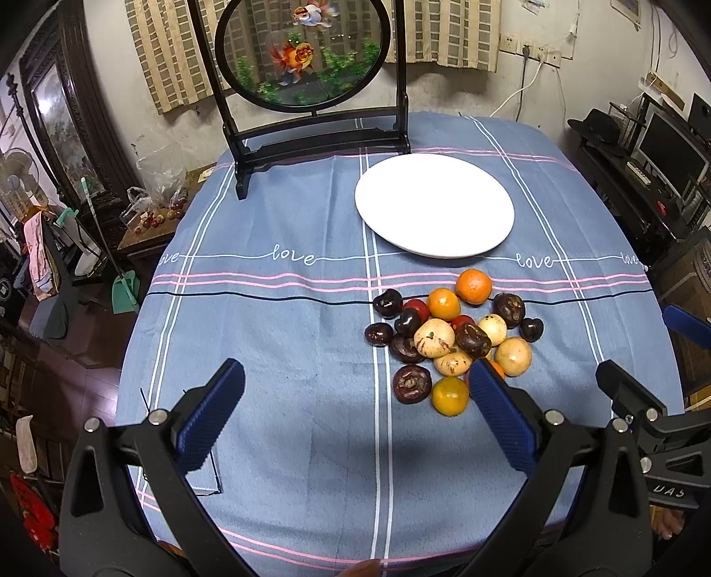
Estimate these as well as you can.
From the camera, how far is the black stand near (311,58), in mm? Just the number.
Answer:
351
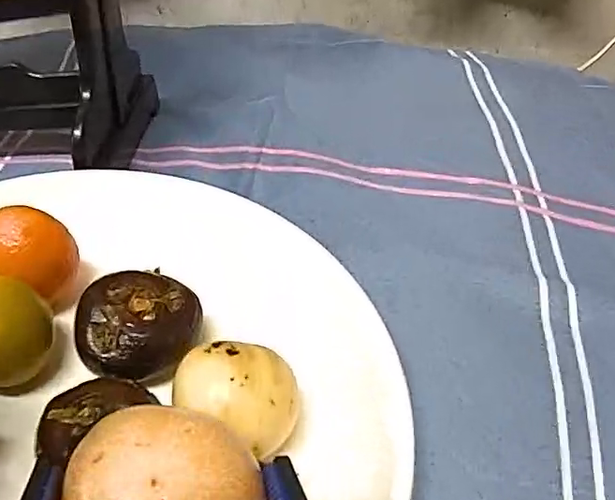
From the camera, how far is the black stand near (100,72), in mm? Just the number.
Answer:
270
